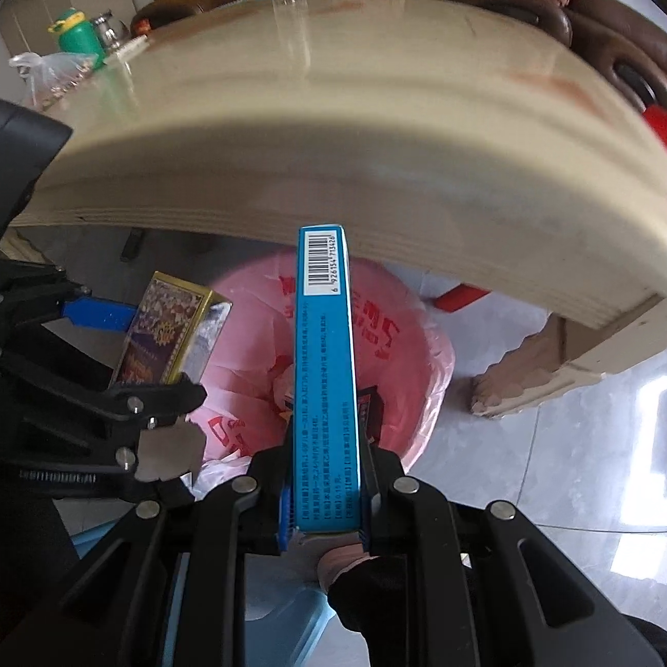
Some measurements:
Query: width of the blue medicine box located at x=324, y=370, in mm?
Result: 18 millimetres
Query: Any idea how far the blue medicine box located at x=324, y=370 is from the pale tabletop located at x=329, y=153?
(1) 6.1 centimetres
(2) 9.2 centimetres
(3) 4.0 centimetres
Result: 2
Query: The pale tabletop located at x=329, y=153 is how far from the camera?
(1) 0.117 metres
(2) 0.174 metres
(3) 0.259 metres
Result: 1
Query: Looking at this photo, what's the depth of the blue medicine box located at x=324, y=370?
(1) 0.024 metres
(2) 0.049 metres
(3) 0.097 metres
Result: 3
